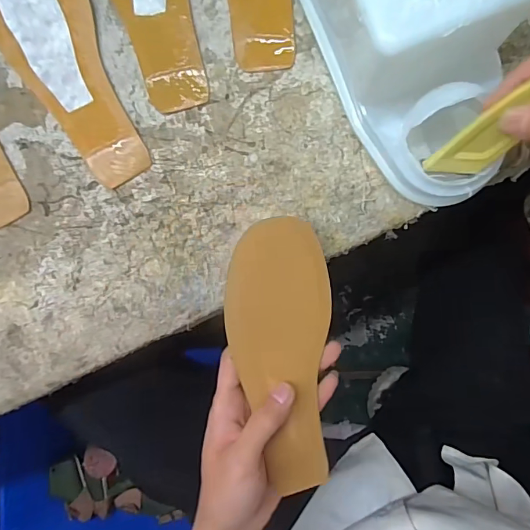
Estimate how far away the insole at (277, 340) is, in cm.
33.1
